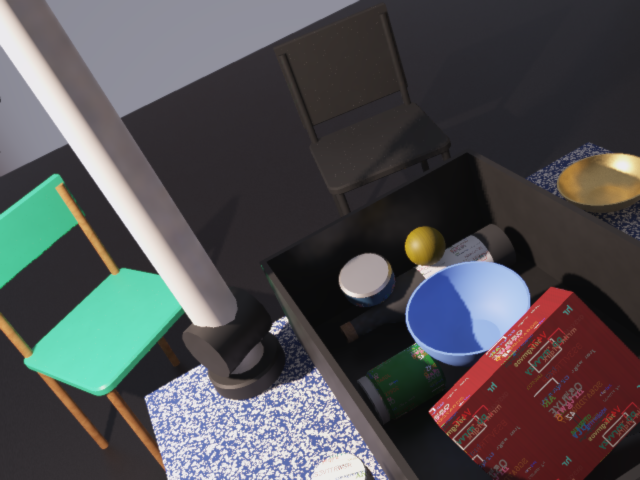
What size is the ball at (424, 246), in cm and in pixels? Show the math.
Real span ~ 6.1 cm
Endpoints: (405, 246), (445, 246)
Span in the image = 445 - 405 = 40 px
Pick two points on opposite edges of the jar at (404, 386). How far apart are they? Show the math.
Real span ~ 7.3 cm
Endpoints: (388, 359), (416, 406)
Span in the image = sqrt((416 - 388)**2 + (406 - 359)**2) = 55 px
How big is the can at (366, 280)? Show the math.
Real span ~ 8.4 cm
Endpoints: (343, 292), (391, 268)
Span in the image = sqrt((391 - 343)**2 + (292 - 268)**2) = 54 px
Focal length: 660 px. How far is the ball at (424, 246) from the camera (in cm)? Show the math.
Depth = focal length * real span / span in the image = 660 * 6.1 / 40 = 100.6 cm
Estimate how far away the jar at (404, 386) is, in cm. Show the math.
Depth = focal length * real span / span in the image = 660 * 7.3 / 55 = 87.6 cm
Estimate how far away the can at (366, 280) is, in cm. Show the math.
Depth = focal length * real span / span in the image = 660 * 8.4 / 54 = 102.7 cm
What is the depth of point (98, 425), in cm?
234.4
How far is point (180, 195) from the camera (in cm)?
360.3
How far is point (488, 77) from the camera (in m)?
3.501
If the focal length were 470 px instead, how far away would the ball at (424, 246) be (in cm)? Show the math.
Depth = focal length * real span / span in the image = 470 * 6.1 / 40 = 71.7 cm
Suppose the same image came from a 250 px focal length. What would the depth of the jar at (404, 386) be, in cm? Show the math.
Depth = focal length * real span / span in the image = 250 * 7.3 / 55 = 33.2 cm
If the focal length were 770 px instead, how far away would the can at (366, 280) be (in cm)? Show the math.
Depth = focal length * real span / span in the image = 770 * 8.4 / 54 = 119.8 cm
